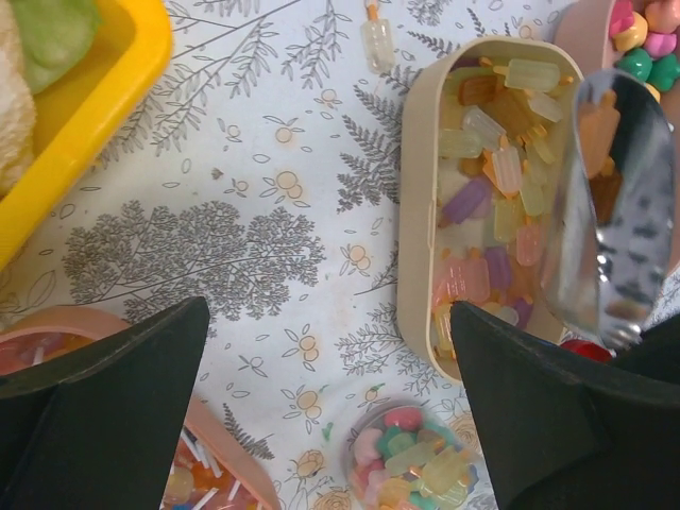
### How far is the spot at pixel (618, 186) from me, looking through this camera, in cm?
16.7 cm.

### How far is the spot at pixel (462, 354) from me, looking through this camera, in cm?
13.6 cm.

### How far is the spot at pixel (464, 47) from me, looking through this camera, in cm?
20.3 cm.

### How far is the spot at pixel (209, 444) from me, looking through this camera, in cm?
19.5 cm.

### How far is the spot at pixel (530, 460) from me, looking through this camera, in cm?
9.1 cm.

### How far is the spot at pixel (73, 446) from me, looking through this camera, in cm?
7.4 cm.

